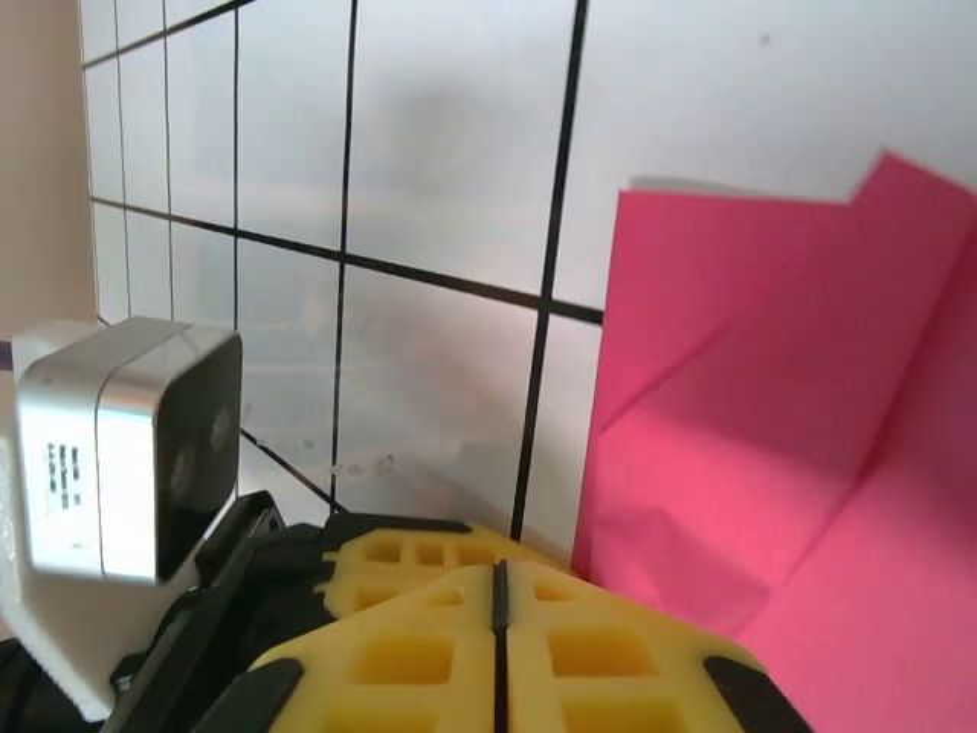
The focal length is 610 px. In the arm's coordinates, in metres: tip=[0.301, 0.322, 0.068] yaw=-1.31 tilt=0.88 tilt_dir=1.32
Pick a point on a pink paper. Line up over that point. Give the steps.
Pink paper: pixel (782, 469)
Where the gripper would land: (688, 513)
Offset right in the image ~ 0.020 m
Offset up in the image ~ 0.012 m
Image right, in the arm's axes = (cos(yaw), sin(yaw)) = (cos(-1.31), sin(-1.31)) = (0.258, -0.966)
Image up, in the arm's axes = (-sin(yaw), cos(yaw)) = (0.966, 0.258)
Move = offset right * image right + offset up * image up = 0.020 * (0.258, -0.966) + 0.012 * (0.966, 0.258) = (0.017, -0.016) m
New position = tip + move = (0.301, 0.322) + (0.017, -0.016) = (0.318, 0.306) m
Distance to move = sqrt(0.017**2 + (-0.016)**2) = 0.023 m
Lined up before the move (within 0.02 m)? 0.023 >= 0.02, so no
